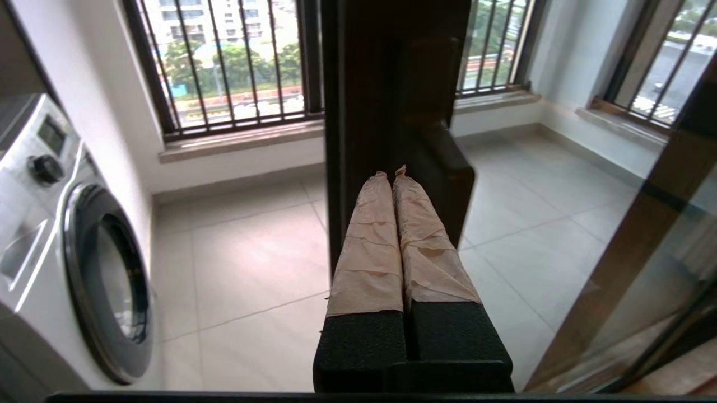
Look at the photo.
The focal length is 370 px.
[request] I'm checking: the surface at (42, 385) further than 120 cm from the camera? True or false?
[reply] False.
